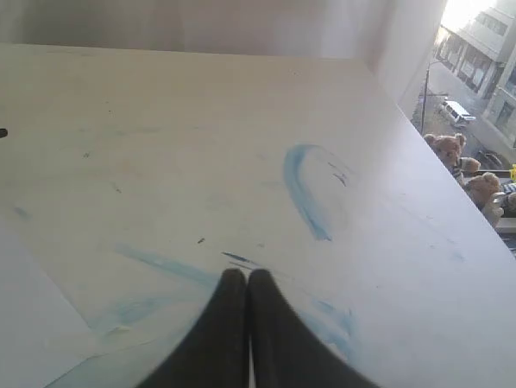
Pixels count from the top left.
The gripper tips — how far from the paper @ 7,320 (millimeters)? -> The straight-line distance between the gripper tips and the paper @ 7,320 is 221 mm.
